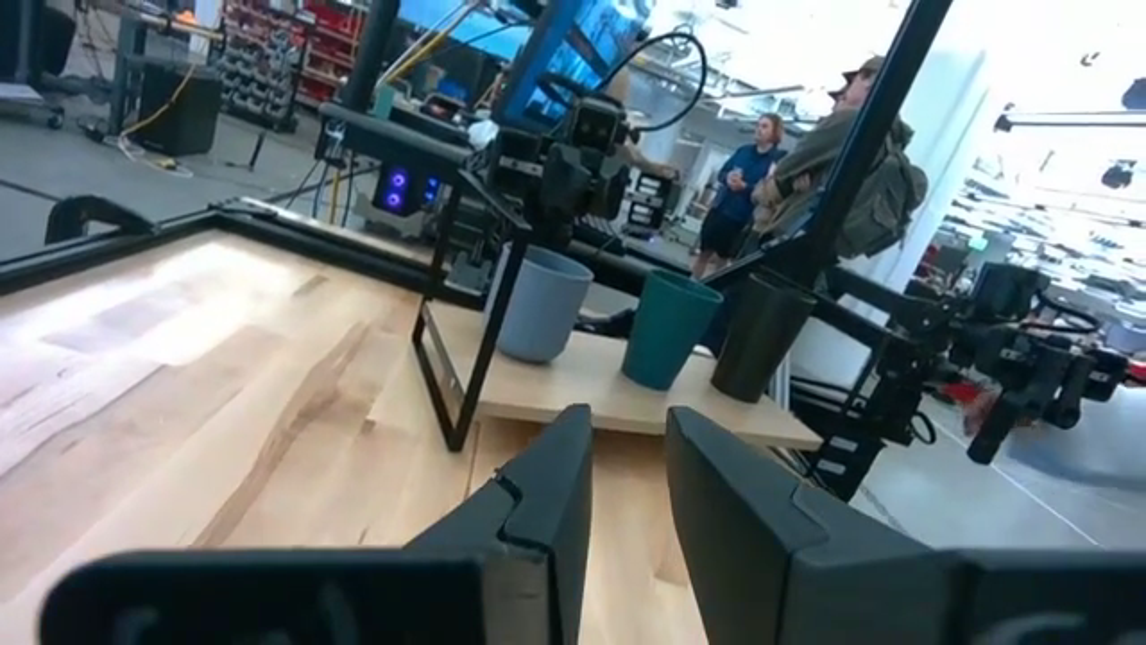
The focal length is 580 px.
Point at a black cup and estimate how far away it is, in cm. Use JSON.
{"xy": [774, 307], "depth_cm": 68.0}
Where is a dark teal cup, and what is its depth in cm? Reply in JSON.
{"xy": [677, 305], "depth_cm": 59.5}
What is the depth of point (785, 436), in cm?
63.7
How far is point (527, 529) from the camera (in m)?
0.062
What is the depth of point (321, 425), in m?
0.447
